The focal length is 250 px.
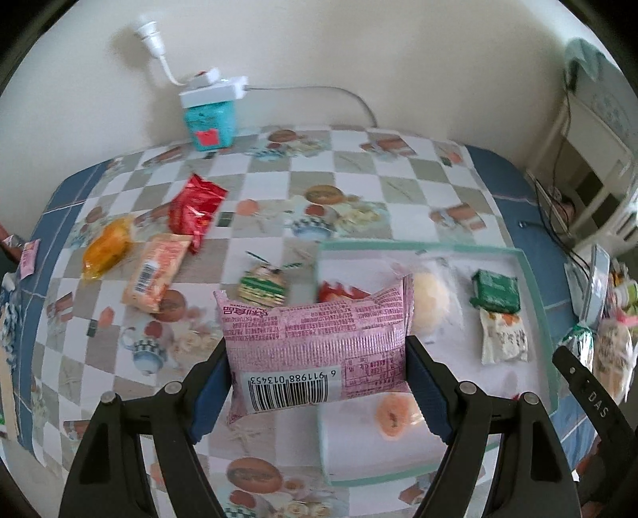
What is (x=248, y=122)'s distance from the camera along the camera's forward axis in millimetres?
398

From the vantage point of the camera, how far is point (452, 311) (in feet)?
0.743

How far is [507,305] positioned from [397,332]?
0.221 metres

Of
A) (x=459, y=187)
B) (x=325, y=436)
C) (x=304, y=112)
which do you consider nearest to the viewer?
(x=325, y=436)

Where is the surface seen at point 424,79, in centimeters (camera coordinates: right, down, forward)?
(19.6, -35.8, 31.3)

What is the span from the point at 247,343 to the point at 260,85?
0.438 metres

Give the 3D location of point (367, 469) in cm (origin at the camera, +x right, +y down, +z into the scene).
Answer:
(4.5, 17.9, 16.7)

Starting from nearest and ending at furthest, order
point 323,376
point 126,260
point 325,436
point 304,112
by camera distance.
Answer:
point 323,376 → point 325,436 → point 126,260 → point 304,112

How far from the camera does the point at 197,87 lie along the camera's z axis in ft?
0.899

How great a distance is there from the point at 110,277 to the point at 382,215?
38.3cm

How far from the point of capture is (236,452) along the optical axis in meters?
0.172

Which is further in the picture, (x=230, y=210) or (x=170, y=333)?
(x=230, y=210)

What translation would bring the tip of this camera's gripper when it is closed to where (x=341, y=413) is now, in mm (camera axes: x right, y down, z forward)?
(21, 90, 64)

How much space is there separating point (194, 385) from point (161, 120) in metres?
0.530

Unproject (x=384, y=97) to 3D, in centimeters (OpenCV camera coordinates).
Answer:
(12.4, -32.9, 35.9)

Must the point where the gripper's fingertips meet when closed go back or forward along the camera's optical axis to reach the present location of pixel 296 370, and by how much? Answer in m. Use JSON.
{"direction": "back", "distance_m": 0.040}

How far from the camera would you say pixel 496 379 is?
0.665 feet

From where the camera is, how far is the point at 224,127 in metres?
0.339

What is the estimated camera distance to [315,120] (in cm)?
40.4

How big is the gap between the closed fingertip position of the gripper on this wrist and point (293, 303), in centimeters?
11.8

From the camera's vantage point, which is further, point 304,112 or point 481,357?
point 304,112

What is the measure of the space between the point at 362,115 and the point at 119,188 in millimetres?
490

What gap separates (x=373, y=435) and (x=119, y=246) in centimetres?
36.5

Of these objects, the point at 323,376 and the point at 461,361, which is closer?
the point at 323,376

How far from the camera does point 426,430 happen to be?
0.602 ft

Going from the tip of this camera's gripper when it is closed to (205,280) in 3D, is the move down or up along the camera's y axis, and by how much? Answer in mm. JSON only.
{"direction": "up", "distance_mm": 27}

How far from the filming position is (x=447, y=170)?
0.364m
